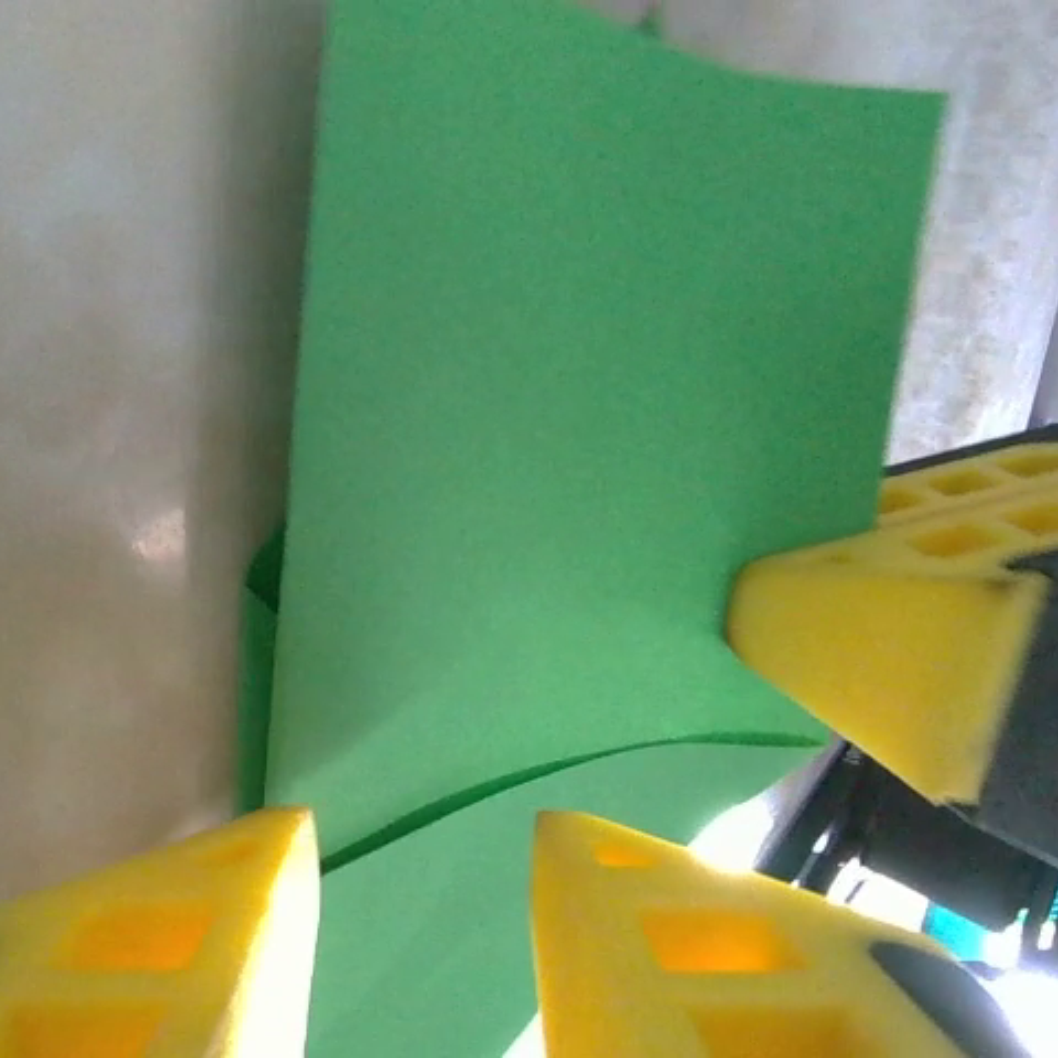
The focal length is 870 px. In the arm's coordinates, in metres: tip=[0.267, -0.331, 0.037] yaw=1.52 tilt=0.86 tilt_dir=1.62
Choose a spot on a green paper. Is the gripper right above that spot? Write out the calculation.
Green paper: pixel (611, 263)
Going straight down, the gripper lands at: (319, 787)
Offset right in the image: about 0.040 m
Offset up in the image: about 0.058 m
Image right, in the arm's axes = (cos(yaw), sin(yaw)) = (cos(1.52), sin(1.52)) = (0.051, 0.999)
Image up, in the arm's axes = (-sin(yaw), cos(yaw)) = (-0.999, 0.051)
Move = offset right * image right + offset up * image up = 0.040 * (0.051, 0.999) + 0.058 * (-0.999, 0.051) = (-0.056, 0.043) m
New position = tip + move = (0.267, -0.331) + (-0.056, 0.043) = (0.211, -0.288) m
Length of the move = sqrt((-0.056)^2 + 0.043^2) = 0.071 m
Lined up (within 0.02 m)? 0.071 >= 0.02, so no
